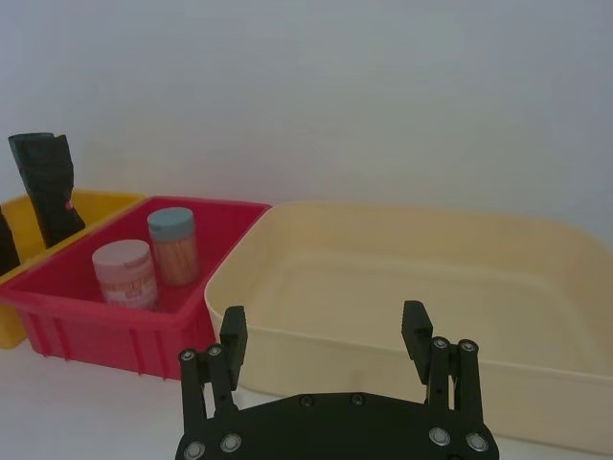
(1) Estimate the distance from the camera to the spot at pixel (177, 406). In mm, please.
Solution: 301
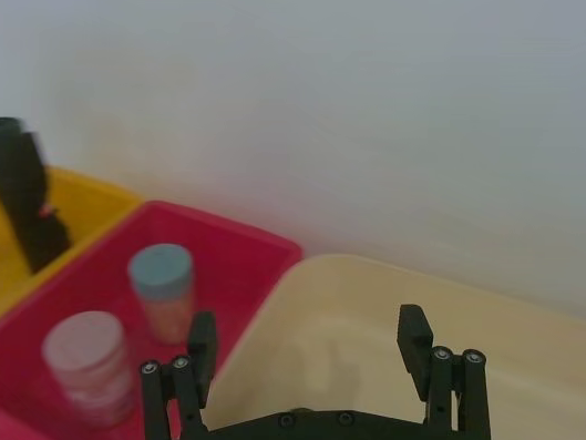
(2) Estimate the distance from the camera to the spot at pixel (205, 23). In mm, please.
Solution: 373
